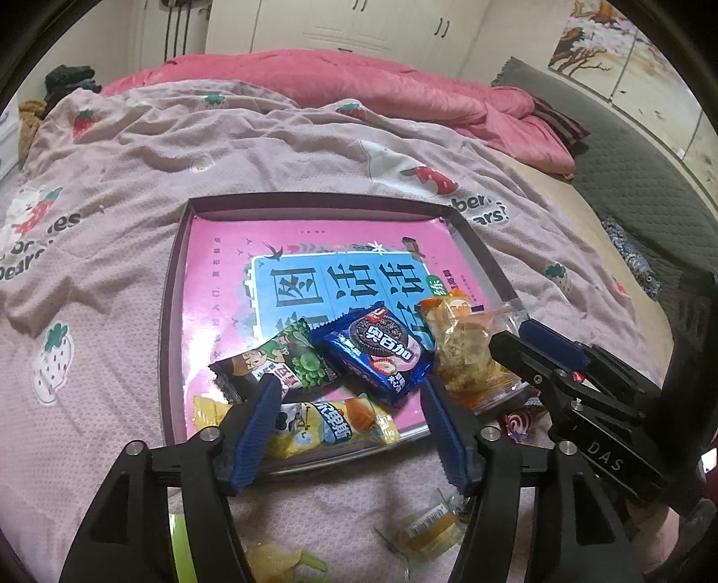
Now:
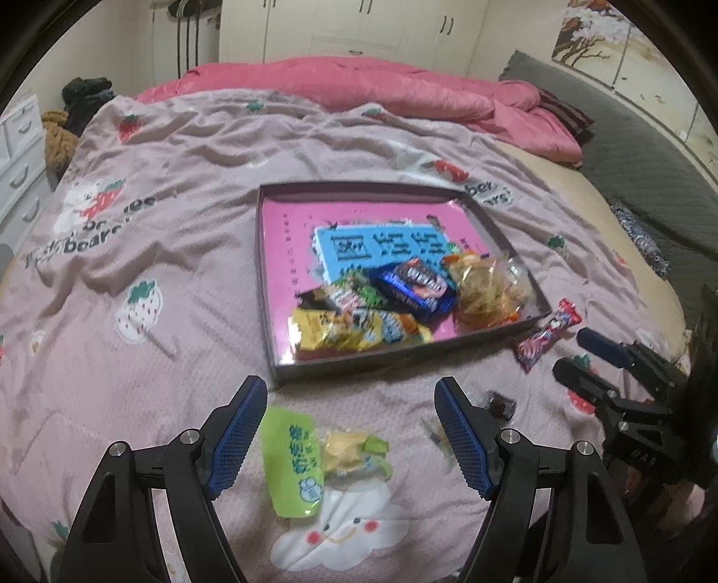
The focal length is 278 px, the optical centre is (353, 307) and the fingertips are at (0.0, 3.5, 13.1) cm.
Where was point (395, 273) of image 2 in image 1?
[348, 334]
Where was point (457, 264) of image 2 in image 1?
[437, 313]
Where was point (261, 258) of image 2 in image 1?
[168, 306]
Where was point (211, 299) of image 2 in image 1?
[118, 358]
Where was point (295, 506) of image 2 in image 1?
out of view
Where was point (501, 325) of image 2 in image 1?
[491, 403]
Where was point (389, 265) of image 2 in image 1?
[343, 319]
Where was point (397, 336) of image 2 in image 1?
[343, 434]
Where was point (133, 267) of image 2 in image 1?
[46, 306]
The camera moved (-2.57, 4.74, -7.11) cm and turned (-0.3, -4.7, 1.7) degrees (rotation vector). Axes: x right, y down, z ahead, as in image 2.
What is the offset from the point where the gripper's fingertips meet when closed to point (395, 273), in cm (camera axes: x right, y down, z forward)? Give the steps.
Match in image 1: (348, 334)
Lens distortion: small
With the camera's turn undone = (348, 334) rotated by (0.3, 4.7, -1.7) degrees = (372, 332)
Parallax in y = 332 - 273 = 59 px
Pixels from centre = 332 - 307 = 25 px
Depth = (focal length * move down - pixels from centre * move ahead) / parallax = (278 * 4.74 - 25 * (-7.11)) / 59 = (1317.72 - (-177.75)) / 59 = 1495.47 / 59 = 25.3 cm
Right of the camera = (x - centre x) * depth / focal length = (395 - 353) * 25.3 / 278 = 3.8 cm
Down from the camera = (y - centre y) * depth / focal length = (273 - 307) * 25.3 / 278 = -3.1 cm
Offset = (right, down, depth) - fingertips = (3.8, -3.1, 25.3) - (0.0, 3.5, 13.1) = (3.8, -6.6, 12.2) cm
If I closed now, would that point be between the fingertips? no
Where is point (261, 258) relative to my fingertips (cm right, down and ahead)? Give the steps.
Match in image 1: (168, 306)
Lens distortion: too large to triangulate
Estimated depth ~ 24.1 cm
Right of the camera ~ -8.4 cm
Down from the camera ~ -4.5 cm
Offset = (right, down, depth) - fingertips = (-8.4, -4.5, 24.1) - (0.0, 3.5, 13.1) = (-8.4, -8.0, 11.0) cm
If I closed now, would that point be between the fingertips? no
